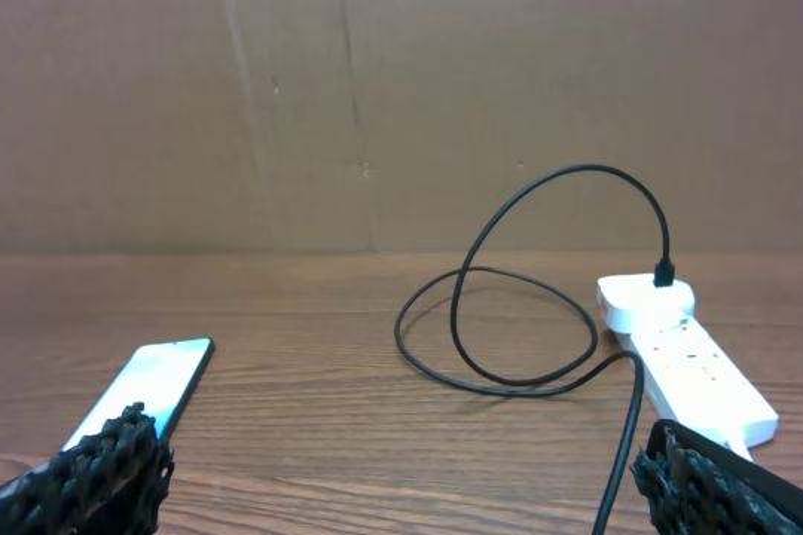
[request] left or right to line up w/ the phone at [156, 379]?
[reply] Looks like left.
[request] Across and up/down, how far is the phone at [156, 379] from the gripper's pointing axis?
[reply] Move the gripper 22.5 centimeters to the left and 19.4 centimeters down.
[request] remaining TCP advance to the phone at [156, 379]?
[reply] Roughly 26.7 centimeters.
